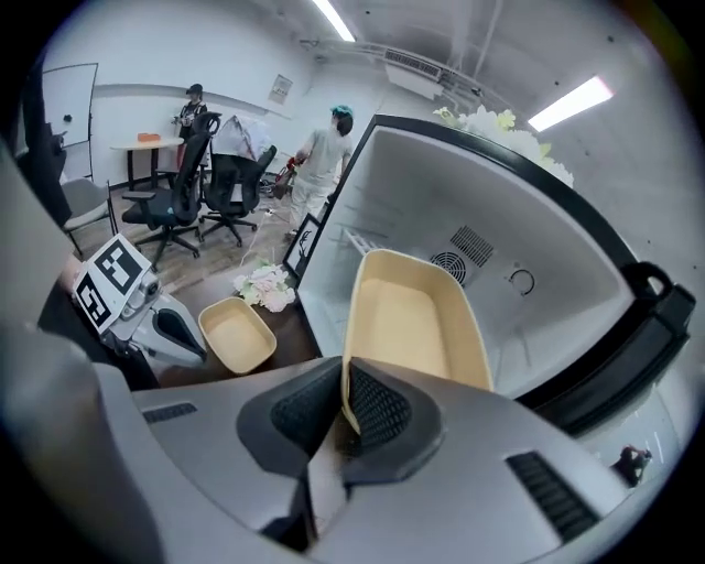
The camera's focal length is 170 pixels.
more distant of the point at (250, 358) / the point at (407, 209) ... The point at (407, 209).
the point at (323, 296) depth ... 468 millimeters.
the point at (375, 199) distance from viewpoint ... 329 millimeters.
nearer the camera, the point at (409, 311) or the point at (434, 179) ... The point at (409, 311).
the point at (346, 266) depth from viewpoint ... 446 millimeters.
